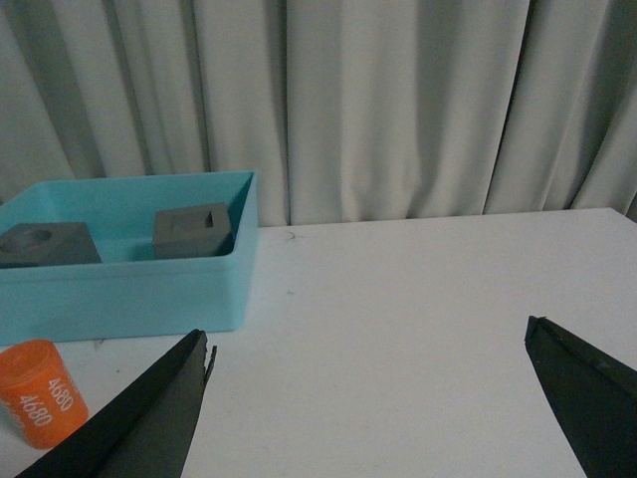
The orange cylinder seen at x=38, y=391, left or right of the fingertips, and how much? Roughly is fine. left by 22 cm
From the camera, how far is the orange cylinder seen at x=38, y=391? Roughly is fine. 30 cm
